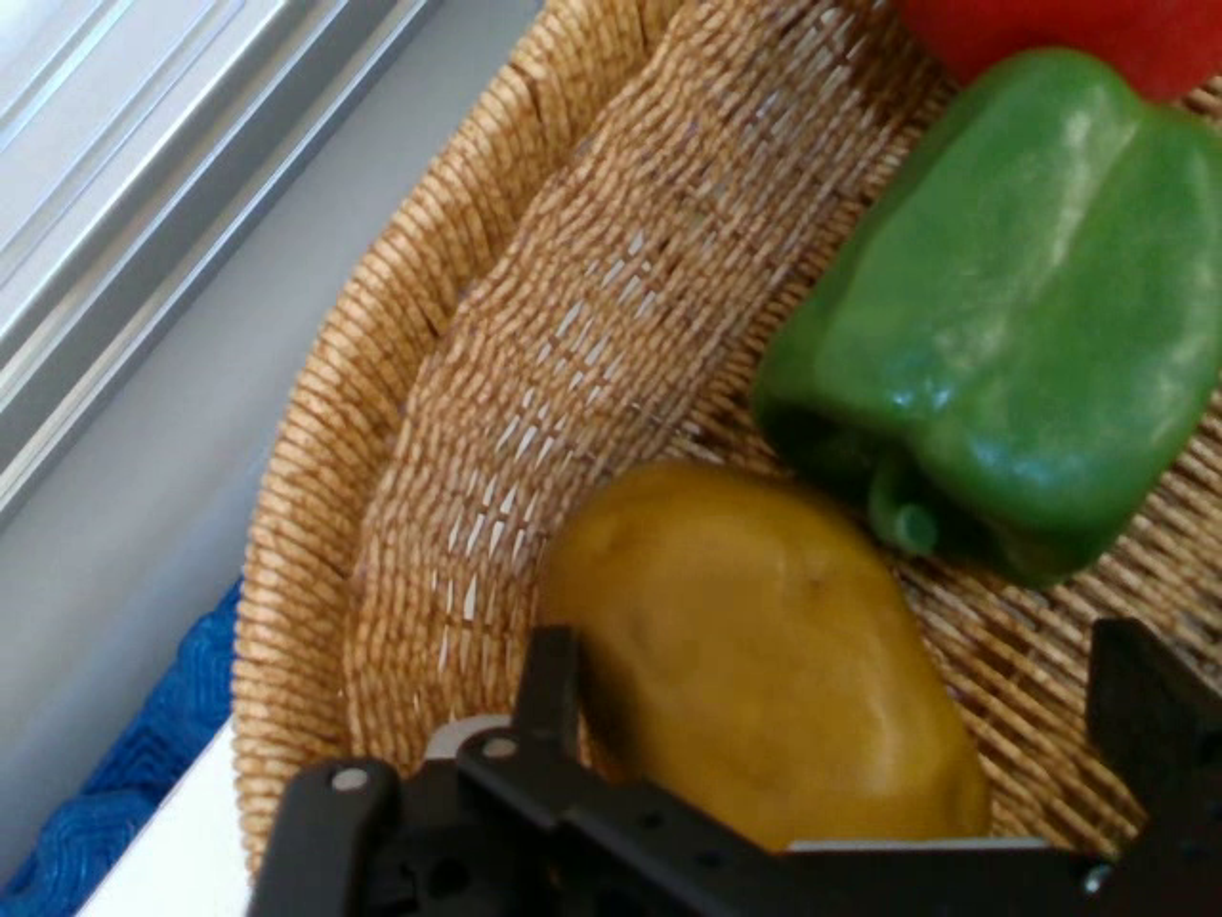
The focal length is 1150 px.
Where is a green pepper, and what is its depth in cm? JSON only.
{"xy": [1012, 325], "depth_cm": 18.0}
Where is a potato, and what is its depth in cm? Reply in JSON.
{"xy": [764, 652], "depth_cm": 18.2}
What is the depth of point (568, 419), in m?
0.232
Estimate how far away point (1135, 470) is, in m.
0.177
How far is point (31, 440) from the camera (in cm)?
35.9
